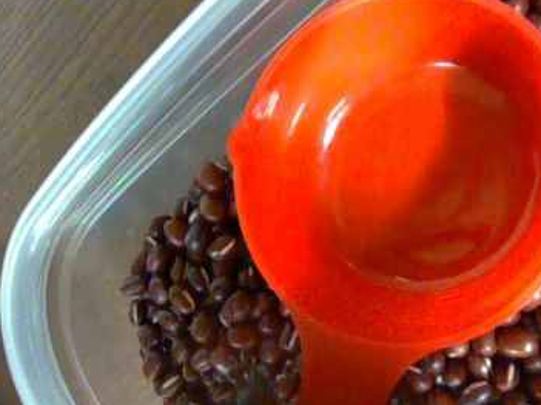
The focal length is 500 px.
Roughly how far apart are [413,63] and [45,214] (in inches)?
3.26

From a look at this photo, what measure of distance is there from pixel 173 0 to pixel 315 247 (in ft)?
0.394

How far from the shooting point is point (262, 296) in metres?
0.114

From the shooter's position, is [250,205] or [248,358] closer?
[250,205]

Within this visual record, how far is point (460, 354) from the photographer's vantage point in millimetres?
100

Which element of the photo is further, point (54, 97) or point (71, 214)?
point (54, 97)

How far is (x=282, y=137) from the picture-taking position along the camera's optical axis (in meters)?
0.097

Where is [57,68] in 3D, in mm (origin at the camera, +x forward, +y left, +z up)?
(207, 82, 53)

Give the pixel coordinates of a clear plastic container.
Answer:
(90, 224)

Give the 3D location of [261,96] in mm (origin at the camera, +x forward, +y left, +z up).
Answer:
(91, 1, 19)

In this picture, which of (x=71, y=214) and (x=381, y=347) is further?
(x=71, y=214)

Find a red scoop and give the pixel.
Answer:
(421,162)

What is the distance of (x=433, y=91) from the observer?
9.4 centimetres

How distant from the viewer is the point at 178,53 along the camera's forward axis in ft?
0.308

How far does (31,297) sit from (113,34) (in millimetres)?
111

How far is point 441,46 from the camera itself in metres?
0.090

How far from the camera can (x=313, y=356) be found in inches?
3.25

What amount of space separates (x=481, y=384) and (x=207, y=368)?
2.48 inches

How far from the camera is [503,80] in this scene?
0.087 m
